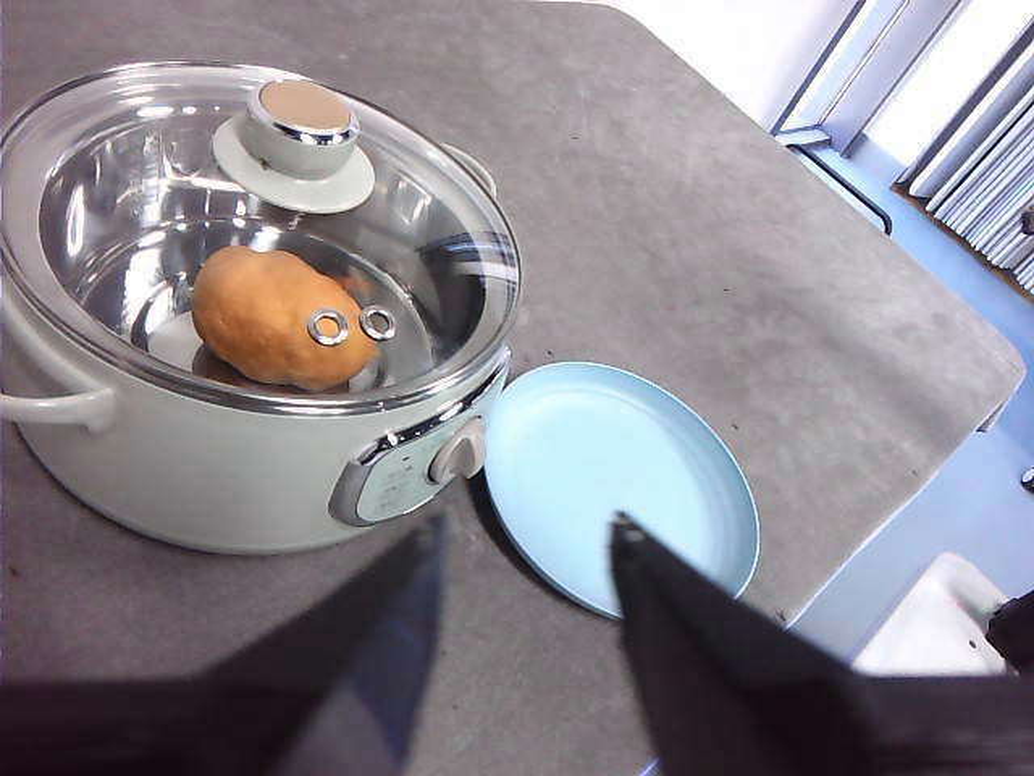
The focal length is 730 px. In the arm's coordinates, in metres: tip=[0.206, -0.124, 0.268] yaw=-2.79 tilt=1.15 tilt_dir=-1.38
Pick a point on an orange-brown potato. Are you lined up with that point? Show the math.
Orange-brown potato: pixel (278, 317)
Going straight down, the gripper lands: below the image
Offset right in the image: about -0.072 m
Offset up in the image: about 0.196 m
Image right, in the arm's axes = (cos(yaw), sin(yaw)) = (cos(-2.79), sin(-2.79)) = (-0.939, -0.344)
Image up, in the arm's axes = (-sin(yaw), cos(yaw)) = (0.344, -0.939)
Move = offset right * image right + offset up * image up = -0.072 * (-0.939, -0.344) + 0.196 * (0.344, -0.939) = (0.135, -0.159) m
Goal = tip + move = (0.206, -0.124) + (0.135, -0.159) = (0.341, -0.283) m
Distance to move = sqrt(0.135^2 + (-0.159)^2) = 0.209 m
Lined up (within 0.02 m)? 0.209 >= 0.02, so no
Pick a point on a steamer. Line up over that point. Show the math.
Steamer: pixel (209, 461)
Going straight down, the gripper lands: below the image
Offset right in the image: about -0.082 m
Offset up in the image: about 0.117 m
Image right, in the arm's axes = (cos(yaw), sin(yaw)) = (cos(-2.79), sin(-2.79)) = (-0.939, -0.344)
Image up, in the arm's axes = (-sin(yaw), cos(yaw)) = (0.344, -0.939)
Move = offset right * image right + offset up * image up = -0.082 * (-0.939, -0.344) + 0.117 * (0.344, -0.939) = (0.117, -0.082) m
Goal = tip + move = (0.206, -0.124) + (0.117, -0.082) = (0.323, -0.206) m
Distance to move = sqrt(0.117^2 + (-0.082)^2) = 0.143 m
Lined up to begin with (within 0.02 m)? 0.143 >= 0.02, so no
